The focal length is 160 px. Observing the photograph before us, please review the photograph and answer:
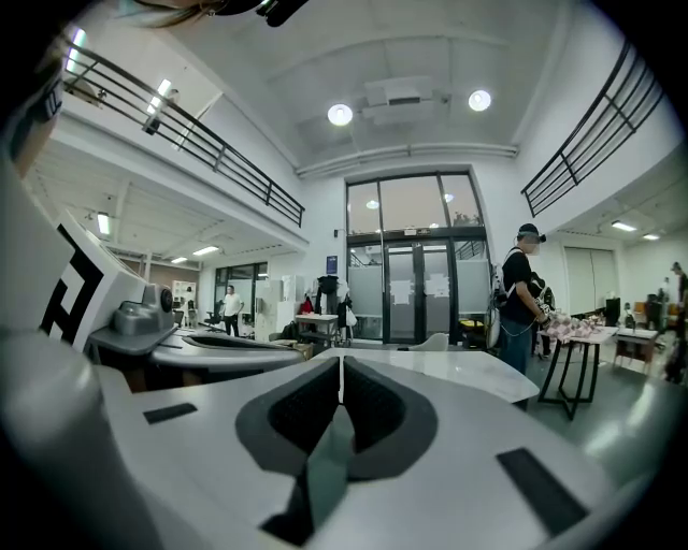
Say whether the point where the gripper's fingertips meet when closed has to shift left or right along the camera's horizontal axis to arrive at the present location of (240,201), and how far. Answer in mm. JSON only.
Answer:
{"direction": "left", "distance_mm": 1610}

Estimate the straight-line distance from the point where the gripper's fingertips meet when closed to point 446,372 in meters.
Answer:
0.88

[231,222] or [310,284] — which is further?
[310,284]

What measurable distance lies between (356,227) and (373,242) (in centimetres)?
64.1

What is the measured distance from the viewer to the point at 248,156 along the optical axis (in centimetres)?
243.9

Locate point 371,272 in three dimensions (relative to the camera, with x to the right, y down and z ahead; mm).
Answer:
(676, -187, 3801)

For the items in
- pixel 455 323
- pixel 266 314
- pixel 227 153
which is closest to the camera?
pixel 227 153

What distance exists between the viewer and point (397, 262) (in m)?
3.62

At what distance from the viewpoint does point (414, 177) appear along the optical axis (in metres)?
3.69

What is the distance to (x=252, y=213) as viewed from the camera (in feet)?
8.13

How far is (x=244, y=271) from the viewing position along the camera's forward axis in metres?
5.04

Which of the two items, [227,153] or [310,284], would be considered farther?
[310,284]

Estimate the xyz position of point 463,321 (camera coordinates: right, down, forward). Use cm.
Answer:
(254.5, 87.4, 290.1)

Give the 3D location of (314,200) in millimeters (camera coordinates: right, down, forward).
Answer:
(-780, -2194, 4146)

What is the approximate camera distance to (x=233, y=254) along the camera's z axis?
4.75 metres

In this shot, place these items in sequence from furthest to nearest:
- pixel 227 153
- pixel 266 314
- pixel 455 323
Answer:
pixel 266 314 > pixel 455 323 > pixel 227 153

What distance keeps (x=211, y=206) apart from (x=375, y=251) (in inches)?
131.30

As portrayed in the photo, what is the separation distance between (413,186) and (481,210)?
1781 millimetres

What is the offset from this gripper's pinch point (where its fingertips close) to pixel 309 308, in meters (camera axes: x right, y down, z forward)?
(-0.731, 0.573, 3.362)

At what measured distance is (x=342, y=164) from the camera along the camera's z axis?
368.0 centimetres

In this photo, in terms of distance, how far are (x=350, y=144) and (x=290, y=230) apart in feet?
10.16

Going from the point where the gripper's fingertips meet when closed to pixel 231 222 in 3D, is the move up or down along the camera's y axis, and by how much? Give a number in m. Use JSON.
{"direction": "up", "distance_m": 1.057}

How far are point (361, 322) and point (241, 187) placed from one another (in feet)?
12.33

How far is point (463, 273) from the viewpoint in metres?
3.10

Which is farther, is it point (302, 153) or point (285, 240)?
point (302, 153)

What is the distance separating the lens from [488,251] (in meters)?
2.88

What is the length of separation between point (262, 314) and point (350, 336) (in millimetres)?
2276
